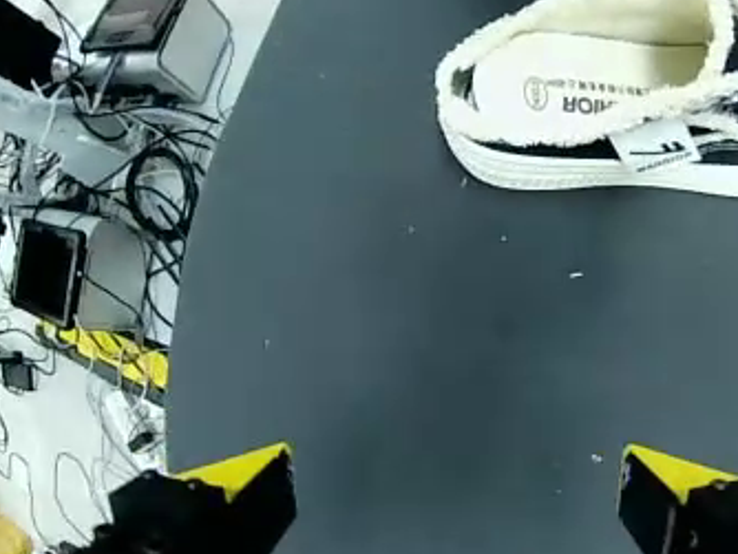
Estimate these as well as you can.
Which of the point at (401, 188) and the shoe at (652, 100) is the camera farther from?
Answer:
The point at (401, 188)
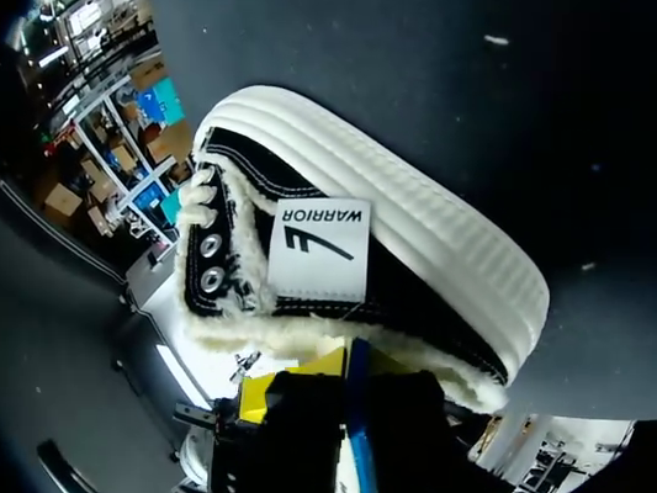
Which of the shoe at (433, 254) and the desk at (494, 57) is the camera farther from?
Answer:
The shoe
